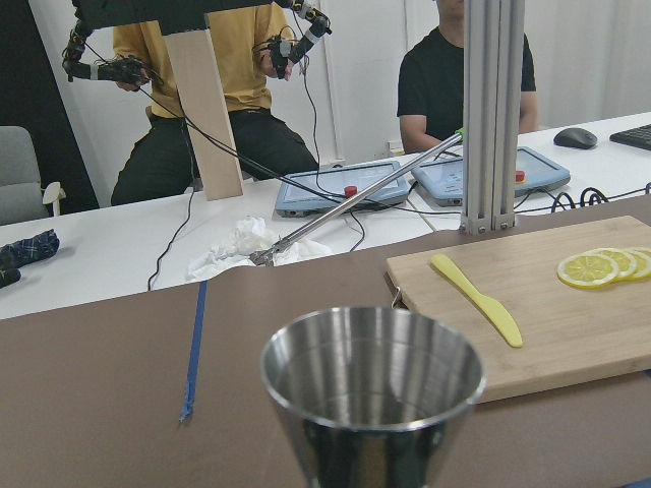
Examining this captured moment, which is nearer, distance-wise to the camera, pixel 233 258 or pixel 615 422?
pixel 615 422

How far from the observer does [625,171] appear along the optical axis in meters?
1.040

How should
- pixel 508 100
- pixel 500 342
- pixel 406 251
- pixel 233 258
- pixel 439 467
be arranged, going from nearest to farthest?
pixel 439 467, pixel 500 342, pixel 508 100, pixel 406 251, pixel 233 258

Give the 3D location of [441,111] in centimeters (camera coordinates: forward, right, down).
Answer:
(164.5, 40.3, -47.1)

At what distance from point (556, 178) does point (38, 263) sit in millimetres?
1110

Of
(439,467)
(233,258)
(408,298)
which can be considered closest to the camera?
(439,467)

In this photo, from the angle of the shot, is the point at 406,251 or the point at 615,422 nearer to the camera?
the point at 615,422

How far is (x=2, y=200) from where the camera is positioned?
1981mm

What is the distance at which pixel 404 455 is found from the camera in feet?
0.604

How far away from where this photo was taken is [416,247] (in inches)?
24.92

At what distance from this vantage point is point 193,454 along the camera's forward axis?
1.270 feet

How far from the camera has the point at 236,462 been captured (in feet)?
1.232

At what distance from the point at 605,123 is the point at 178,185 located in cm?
125.8

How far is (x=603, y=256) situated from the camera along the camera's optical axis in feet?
1.688

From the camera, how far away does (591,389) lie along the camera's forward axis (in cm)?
39.2

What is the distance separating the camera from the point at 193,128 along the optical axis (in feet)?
3.692

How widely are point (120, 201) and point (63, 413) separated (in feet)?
3.180

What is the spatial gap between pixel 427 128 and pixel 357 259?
117.5cm

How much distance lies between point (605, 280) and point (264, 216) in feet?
2.437

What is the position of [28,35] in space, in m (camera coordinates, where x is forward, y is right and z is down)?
(1.946, -1.231, -0.878)

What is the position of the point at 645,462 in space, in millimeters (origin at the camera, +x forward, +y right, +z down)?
(330, 224, 152)

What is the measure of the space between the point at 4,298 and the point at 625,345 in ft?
3.238

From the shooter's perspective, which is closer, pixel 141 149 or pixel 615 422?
pixel 615 422
